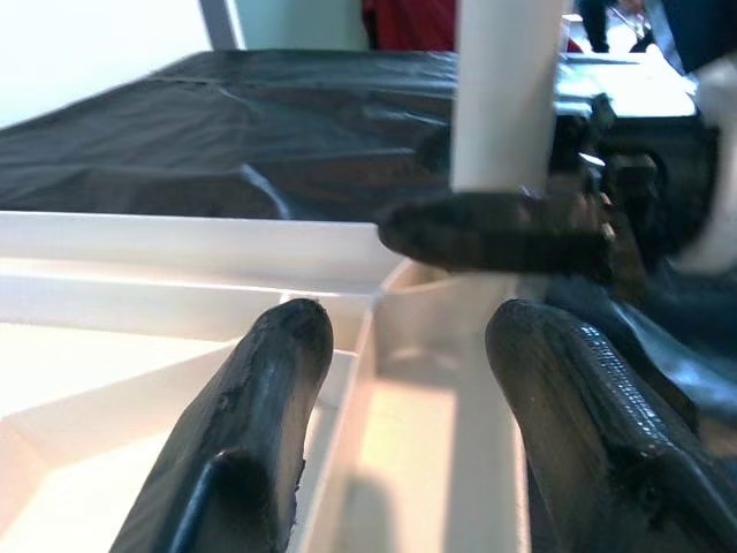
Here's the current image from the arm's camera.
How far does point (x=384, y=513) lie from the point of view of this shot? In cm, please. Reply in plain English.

Close to 12.9 cm.

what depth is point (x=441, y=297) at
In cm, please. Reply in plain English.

I'd estimate 16.5 cm.

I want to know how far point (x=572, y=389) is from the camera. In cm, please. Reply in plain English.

Somewhere near 6.8 cm.

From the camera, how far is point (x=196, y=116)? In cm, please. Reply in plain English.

Maybe 40.1 cm.

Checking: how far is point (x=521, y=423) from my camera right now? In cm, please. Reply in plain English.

8.9 cm from the camera.

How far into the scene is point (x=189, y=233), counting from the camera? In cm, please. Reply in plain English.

About 20.3 cm from the camera.

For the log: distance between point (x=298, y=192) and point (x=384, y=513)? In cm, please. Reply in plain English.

It's about 19.4 cm.

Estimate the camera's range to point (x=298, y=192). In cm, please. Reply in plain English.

27.8 cm, roughly.

